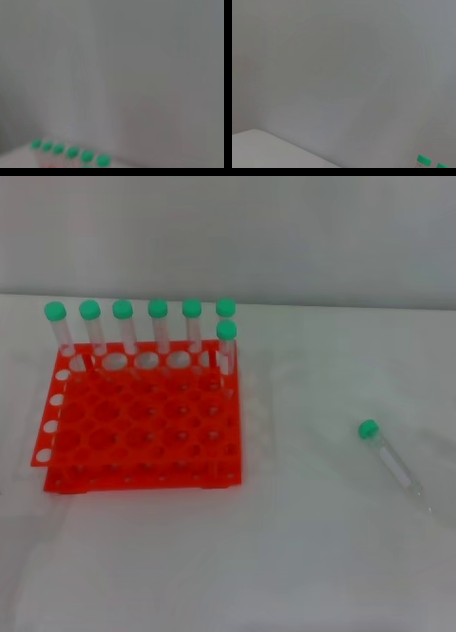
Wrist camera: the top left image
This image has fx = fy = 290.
**Question:** Depth of the plain grey wall seen at x=148, y=64 from the viewer? Tell me briefly.
**Answer:** Somewhere near 51.5 cm.

**Question:** What's the camera's distance to the spot at x=24, y=122? Tell me briefly.
**Answer:** 89.7 cm.

**Question:** What depth would a depth sensor at the camera report for the spot at x=116, y=53? Answer in a sentence.
**Answer:** I'd say 55.3 cm.

